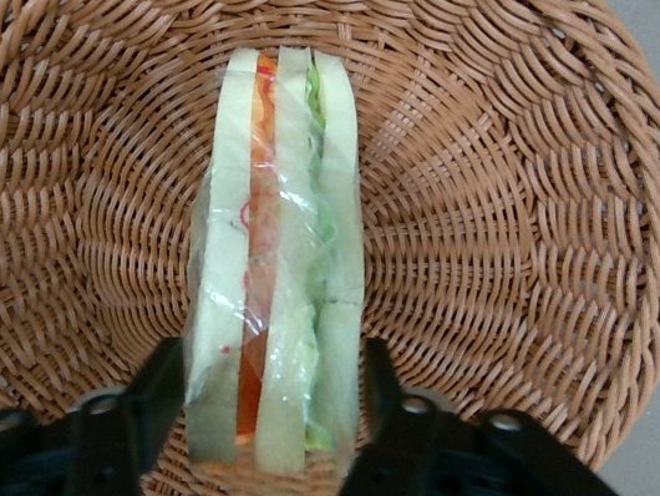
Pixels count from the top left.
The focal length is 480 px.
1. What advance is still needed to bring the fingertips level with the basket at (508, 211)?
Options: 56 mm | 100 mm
56 mm
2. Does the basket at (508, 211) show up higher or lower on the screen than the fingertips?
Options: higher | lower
higher
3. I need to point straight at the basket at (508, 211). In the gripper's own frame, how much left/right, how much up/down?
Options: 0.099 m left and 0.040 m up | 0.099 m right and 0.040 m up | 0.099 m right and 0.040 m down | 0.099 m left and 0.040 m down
0.099 m right and 0.040 m up
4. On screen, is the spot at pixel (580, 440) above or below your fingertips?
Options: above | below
below
